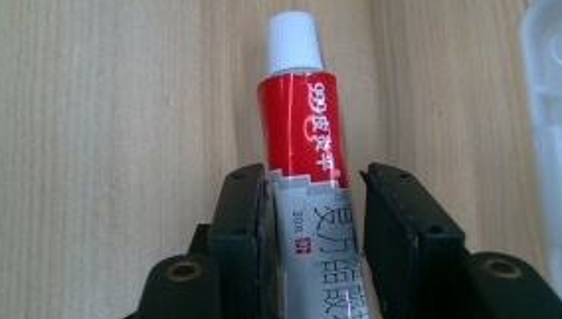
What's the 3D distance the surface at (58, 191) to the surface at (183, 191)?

Roughly 0.034 metres.

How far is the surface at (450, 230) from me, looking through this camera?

Roughly 0.070 metres.

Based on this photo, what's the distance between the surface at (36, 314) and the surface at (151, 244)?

Roughly 0.034 metres.

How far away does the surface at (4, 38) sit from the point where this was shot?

Roughly 0.123 metres.

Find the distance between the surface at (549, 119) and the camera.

Roughly 0.131 metres.

